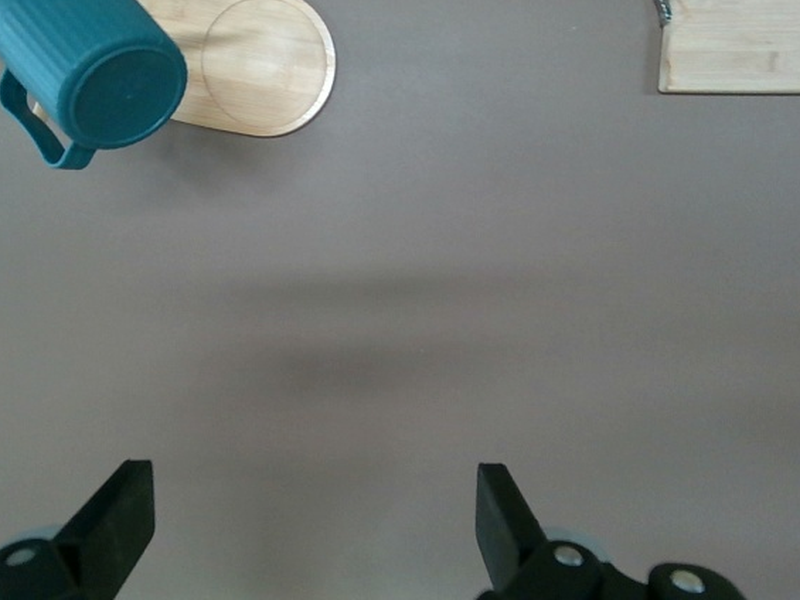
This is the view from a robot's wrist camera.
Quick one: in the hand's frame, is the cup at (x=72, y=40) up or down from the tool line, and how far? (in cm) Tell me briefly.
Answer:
The gripper should go 16.2 cm up.
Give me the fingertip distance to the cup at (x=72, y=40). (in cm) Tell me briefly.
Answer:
That's about 23.4 cm.
